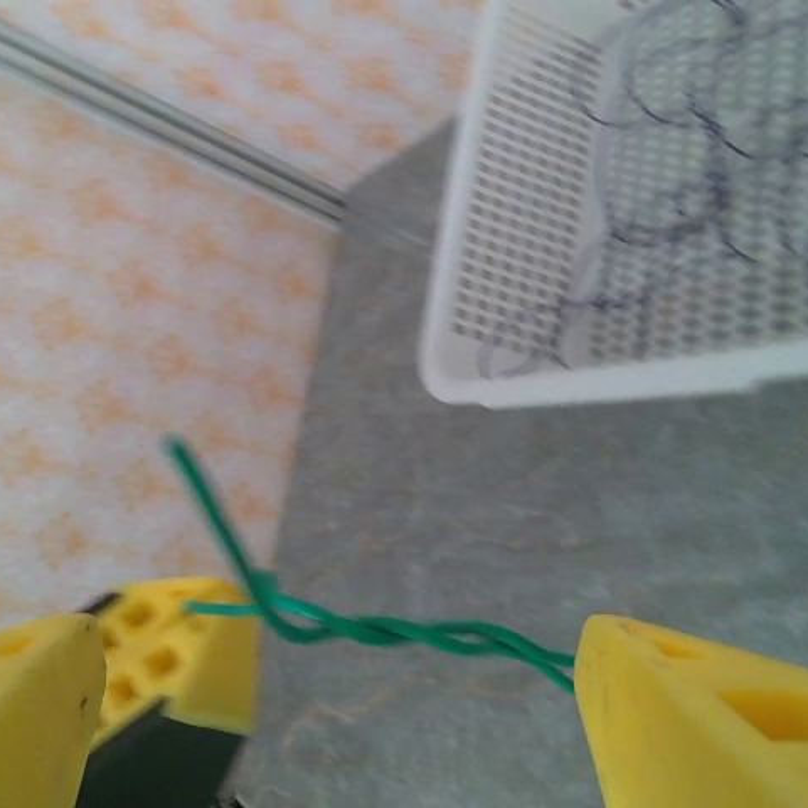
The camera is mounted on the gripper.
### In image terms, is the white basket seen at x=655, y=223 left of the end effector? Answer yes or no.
No.

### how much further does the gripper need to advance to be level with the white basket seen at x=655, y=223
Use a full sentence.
In the pointing direction, the distance still to close between the jaws and the white basket seen at x=655, y=223 is 35.0 cm.

